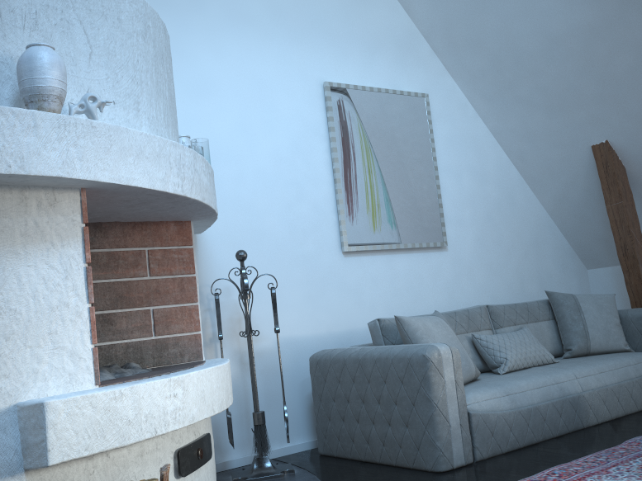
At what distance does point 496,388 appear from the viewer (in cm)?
393

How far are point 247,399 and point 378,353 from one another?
0.98 meters

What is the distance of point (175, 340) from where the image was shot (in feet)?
11.9

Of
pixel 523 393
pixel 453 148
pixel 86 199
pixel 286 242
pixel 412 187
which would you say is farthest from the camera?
pixel 453 148

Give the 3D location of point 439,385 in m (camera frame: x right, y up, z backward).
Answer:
(0.58, -0.71, -3.56)

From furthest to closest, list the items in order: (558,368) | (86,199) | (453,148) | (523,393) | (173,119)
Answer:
(453,148), (558,368), (523,393), (173,119), (86,199)

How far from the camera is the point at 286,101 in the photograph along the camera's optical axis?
488cm

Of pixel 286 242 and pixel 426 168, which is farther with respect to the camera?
pixel 426 168

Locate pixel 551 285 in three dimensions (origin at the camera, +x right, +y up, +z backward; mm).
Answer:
(1959, -387, -6140)

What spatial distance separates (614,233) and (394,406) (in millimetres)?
2686

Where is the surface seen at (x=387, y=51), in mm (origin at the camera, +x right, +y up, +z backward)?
(497, 1420, -5465)

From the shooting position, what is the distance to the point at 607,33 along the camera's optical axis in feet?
15.7

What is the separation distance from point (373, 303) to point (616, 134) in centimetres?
220

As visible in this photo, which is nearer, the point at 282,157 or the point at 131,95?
the point at 131,95

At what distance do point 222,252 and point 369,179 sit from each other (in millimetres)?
1261

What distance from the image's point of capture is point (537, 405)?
395 centimetres

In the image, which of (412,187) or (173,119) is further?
(412,187)

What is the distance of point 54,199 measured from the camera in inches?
103

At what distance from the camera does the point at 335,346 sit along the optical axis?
4.82 m

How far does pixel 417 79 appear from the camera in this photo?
221 inches

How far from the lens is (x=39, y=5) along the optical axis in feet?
8.93

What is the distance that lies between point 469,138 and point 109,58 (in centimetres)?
352

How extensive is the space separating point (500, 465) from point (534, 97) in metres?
3.03
